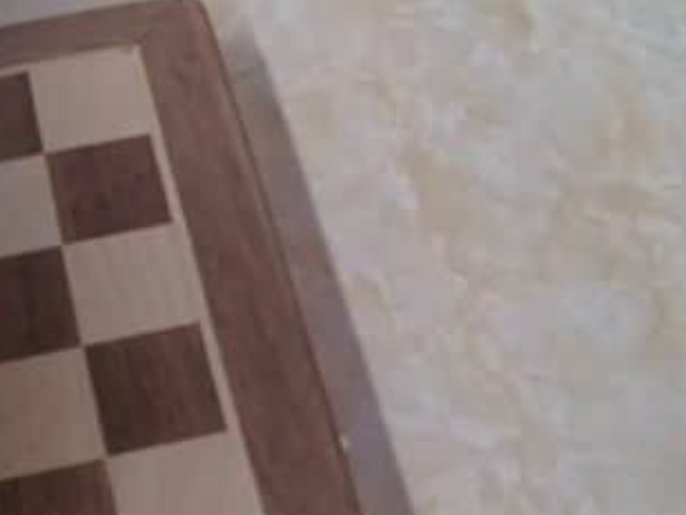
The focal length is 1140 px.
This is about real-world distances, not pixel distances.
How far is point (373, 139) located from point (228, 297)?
86 millimetres

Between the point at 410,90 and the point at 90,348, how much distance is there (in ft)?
0.46

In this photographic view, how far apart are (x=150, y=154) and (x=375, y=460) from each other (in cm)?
10.2

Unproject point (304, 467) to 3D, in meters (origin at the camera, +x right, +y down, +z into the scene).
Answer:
(-0.009, 0.049, 0.264)

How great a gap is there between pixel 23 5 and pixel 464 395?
194 millimetres

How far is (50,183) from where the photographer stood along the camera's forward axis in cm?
30.0

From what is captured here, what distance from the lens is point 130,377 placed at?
272mm

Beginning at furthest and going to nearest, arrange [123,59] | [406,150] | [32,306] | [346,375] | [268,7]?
[268,7], [406,150], [123,59], [346,375], [32,306]

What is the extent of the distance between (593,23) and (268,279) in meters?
0.16

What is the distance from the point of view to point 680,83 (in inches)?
14.71

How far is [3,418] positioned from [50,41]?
0.12 meters

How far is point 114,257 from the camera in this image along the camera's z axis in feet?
0.95

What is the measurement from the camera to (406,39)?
1.222ft

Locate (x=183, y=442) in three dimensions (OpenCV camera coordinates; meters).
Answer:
(-0.037, 0.044, 0.264)

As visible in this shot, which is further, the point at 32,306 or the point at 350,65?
the point at 350,65

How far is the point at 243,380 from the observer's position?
0.27m

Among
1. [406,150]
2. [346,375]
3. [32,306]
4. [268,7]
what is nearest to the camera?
[32,306]

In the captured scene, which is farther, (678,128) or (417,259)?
(678,128)

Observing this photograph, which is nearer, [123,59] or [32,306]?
[32,306]

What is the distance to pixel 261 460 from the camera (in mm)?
264

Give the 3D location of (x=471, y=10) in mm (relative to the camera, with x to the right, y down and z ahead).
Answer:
(43, -83, 382)

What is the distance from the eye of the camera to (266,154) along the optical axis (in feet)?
1.12

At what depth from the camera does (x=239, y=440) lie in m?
0.27
